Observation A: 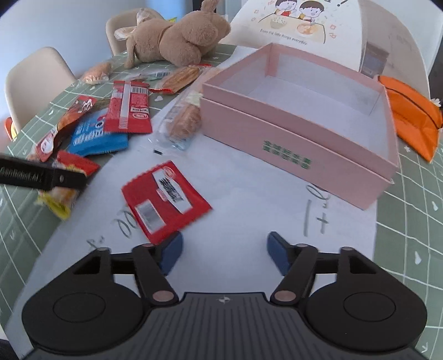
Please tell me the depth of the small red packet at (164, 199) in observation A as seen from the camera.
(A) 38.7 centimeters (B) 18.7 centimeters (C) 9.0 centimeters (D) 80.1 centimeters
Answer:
(B) 18.7 centimeters
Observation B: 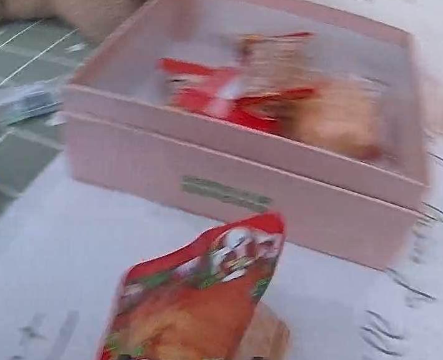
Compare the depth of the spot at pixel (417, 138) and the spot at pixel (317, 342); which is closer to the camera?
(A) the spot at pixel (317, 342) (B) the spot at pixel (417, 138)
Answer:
(A) the spot at pixel (317, 342)
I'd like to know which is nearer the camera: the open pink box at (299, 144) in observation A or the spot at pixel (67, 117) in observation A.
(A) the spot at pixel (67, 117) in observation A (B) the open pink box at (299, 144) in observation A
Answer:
(B) the open pink box at (299, 144) in observation A
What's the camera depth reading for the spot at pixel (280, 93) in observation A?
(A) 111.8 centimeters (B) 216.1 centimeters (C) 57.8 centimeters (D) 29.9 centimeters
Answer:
(D) 29.9 centimeters
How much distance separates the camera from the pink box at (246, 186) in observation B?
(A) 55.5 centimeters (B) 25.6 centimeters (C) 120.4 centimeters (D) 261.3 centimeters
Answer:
(B) 25.6 centimeters
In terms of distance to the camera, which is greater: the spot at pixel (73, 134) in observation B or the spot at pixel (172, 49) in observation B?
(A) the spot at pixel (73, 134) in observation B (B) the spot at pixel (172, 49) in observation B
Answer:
(B) the spot at pixel (172, 49) in observation B
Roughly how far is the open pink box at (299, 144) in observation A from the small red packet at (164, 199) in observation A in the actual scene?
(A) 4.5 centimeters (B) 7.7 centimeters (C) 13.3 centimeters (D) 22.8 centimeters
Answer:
(C) 13.3 centimeters
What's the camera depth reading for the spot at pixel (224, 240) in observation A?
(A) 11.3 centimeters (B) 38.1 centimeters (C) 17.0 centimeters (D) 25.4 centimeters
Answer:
(C) 17.0 centimeters
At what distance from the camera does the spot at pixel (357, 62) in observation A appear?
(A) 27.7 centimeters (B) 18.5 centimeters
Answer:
(A) 27.7 centimeters
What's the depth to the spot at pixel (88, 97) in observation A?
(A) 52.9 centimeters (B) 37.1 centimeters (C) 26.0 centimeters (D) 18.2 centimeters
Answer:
(C) 26.0 centimeters
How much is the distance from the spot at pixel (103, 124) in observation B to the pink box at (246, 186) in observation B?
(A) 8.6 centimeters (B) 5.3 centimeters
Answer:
(A) 8.6 centimeters
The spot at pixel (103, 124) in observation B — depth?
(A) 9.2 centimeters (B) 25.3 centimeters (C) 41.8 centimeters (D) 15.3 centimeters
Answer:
(B) 25.3 centimeters
